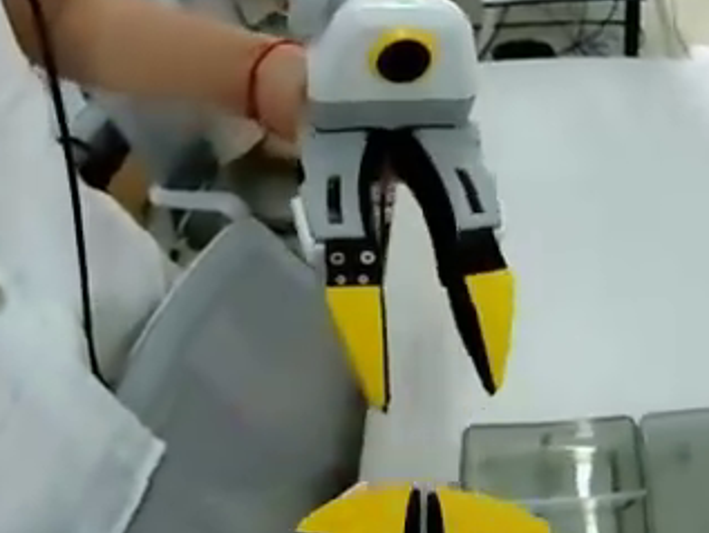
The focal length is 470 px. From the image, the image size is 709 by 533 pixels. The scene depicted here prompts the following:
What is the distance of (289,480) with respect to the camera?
0.31 meters

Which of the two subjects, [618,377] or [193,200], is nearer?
[618,377]

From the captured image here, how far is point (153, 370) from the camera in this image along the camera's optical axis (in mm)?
268

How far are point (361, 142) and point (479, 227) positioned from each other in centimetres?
6.6

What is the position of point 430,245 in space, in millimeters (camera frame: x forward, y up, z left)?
(461, 21, -74)

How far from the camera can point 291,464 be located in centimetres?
31.3

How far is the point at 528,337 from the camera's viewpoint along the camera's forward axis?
14.28 inches

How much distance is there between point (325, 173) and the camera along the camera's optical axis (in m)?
0.20

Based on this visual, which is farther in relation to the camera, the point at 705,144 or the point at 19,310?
the point at 705,144

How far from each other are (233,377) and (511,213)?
0.31 meters

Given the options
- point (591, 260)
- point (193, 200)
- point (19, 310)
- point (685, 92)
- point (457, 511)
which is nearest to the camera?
point (457, 511)

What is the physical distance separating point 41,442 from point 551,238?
43.1 centimetres

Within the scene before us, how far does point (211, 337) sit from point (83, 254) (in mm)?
109

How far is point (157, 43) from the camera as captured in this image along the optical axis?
0.938 feet

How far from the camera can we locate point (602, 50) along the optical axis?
1.94 metres

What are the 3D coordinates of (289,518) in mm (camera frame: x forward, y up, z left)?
(294, -173, 50)

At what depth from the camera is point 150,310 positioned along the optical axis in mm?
279

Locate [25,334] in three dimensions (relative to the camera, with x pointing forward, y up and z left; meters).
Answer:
(0.171, -0.028, 0.147)

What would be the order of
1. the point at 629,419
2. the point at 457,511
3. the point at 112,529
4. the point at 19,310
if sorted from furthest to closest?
the point at 629,419
the point at 112,529
the point at 19,310
the point at 457,511

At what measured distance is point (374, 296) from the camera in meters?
0.18

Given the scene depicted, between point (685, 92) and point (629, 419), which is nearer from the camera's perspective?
point (629, 419)

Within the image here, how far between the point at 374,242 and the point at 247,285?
6.30 inches

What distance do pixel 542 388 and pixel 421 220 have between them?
22.5 cm
